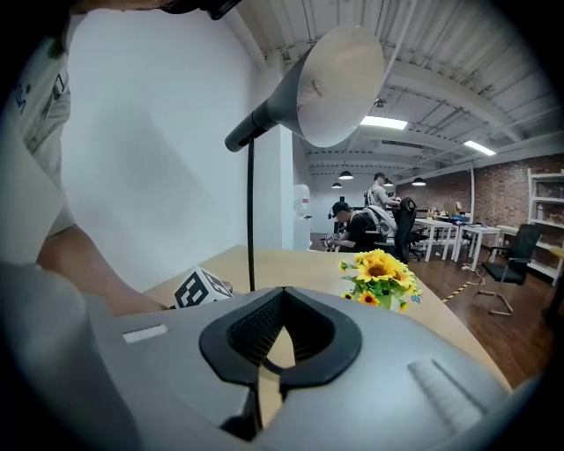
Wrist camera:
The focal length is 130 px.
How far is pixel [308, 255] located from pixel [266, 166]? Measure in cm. Roughly 78.2 centimetres.
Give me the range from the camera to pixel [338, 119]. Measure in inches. Roughly 5.2 inches.
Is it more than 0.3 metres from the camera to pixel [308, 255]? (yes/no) Yes.
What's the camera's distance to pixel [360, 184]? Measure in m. Roughly 4.191 metres.
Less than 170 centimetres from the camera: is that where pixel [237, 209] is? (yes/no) Yes.
